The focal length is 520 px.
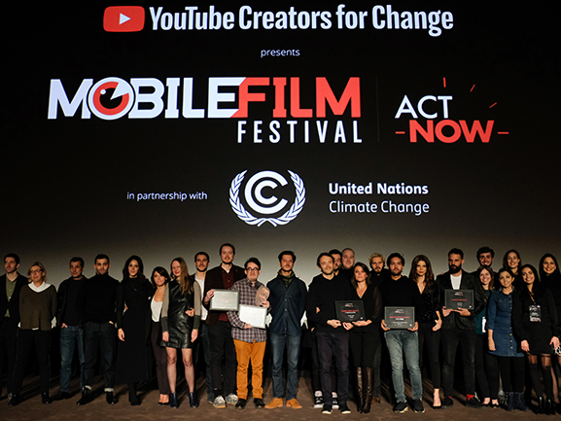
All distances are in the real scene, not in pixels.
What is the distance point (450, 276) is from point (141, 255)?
11.8ft

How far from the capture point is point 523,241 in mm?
6357

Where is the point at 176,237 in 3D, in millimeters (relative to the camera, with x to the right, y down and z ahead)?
(-1287, 337, 6367)

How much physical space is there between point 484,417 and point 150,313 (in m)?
3.20

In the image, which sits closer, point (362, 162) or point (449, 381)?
point (449, 381)

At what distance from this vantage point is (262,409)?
15.8 feet

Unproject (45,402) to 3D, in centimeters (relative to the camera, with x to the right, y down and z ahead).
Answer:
(-228, 185, 496)

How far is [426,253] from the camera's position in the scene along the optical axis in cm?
633

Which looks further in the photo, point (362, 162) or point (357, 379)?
point (362, 162)

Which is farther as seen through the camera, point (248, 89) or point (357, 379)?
point (248, 89)

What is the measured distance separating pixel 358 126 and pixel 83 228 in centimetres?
368

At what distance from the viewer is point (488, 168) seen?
6.46 meters

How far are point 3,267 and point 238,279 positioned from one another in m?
3.23

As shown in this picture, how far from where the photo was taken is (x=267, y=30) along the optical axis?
6.79 m

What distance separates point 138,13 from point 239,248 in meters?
3.40

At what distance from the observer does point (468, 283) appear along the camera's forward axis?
16.5 ft

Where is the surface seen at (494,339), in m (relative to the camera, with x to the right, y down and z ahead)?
(2.01, 1.22, 4.90)

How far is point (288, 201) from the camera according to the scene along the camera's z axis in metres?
6.42

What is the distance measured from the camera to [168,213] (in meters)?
6.40

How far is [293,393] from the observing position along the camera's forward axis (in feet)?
16.3

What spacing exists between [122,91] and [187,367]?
144 inches
